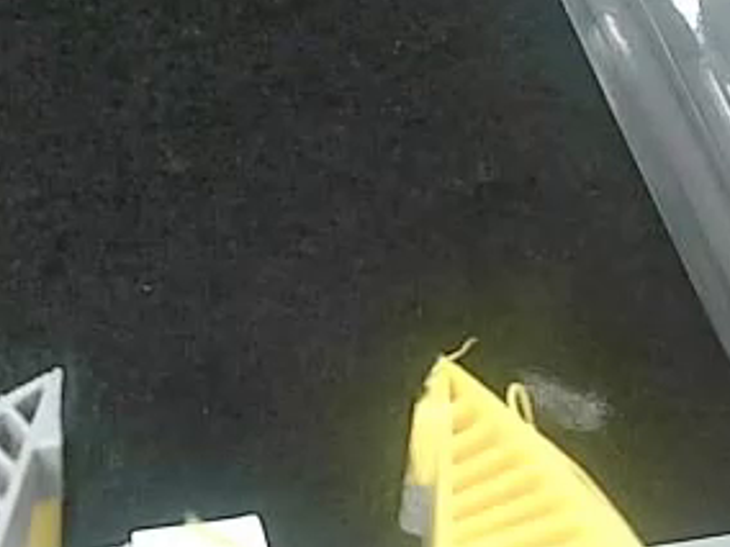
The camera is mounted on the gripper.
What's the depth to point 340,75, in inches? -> 7.7 in
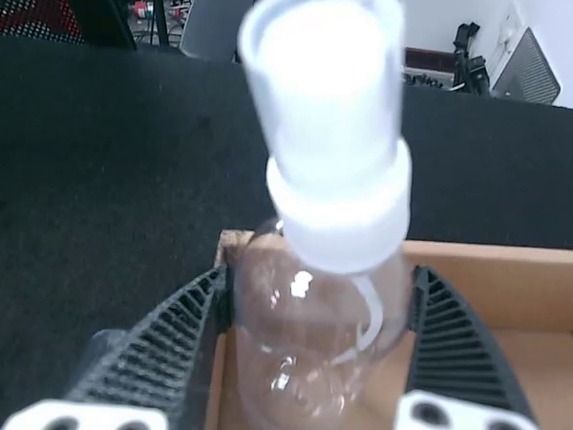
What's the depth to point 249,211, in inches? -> 8.2 in
